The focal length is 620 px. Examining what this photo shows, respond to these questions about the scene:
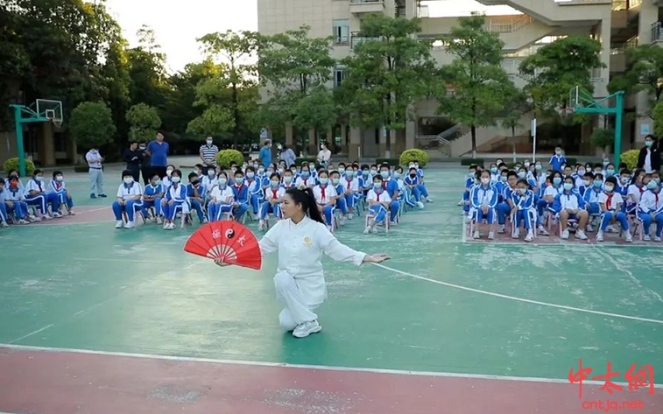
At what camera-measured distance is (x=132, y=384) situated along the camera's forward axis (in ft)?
15.1

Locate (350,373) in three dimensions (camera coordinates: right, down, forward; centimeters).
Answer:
(15, 127, 475)

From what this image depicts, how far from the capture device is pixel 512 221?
1086 centimetres

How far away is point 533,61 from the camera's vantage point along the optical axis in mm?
30192

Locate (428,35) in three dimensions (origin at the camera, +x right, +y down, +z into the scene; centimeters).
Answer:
(567, -1001, 3641)

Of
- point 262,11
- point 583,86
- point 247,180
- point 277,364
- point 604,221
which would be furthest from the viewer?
point 262,11

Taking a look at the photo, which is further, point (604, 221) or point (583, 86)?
point (583, 86)

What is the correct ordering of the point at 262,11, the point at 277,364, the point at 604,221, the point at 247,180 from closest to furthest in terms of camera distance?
1. the point at 277,364
2. the point at 604,221
3. the point at 247,180
4. the point at 262,11

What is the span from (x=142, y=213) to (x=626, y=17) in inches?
1276

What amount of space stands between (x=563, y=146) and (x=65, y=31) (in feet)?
97.7

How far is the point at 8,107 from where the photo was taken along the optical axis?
105ft

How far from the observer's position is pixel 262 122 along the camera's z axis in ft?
103

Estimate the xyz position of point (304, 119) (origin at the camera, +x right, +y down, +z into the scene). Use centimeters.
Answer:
(-131, -421, 2996)

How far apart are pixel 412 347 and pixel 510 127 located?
29216 mm

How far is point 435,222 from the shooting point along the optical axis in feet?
41.5

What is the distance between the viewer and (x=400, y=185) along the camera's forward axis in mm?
13213

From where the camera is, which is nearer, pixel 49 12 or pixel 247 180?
pixel 247 180

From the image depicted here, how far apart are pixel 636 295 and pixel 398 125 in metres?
23.4

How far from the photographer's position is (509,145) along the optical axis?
3935 cm

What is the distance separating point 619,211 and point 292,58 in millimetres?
22910

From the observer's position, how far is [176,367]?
4952 millimetres

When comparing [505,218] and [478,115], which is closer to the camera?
[505,218]

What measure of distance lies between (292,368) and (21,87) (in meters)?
35.0
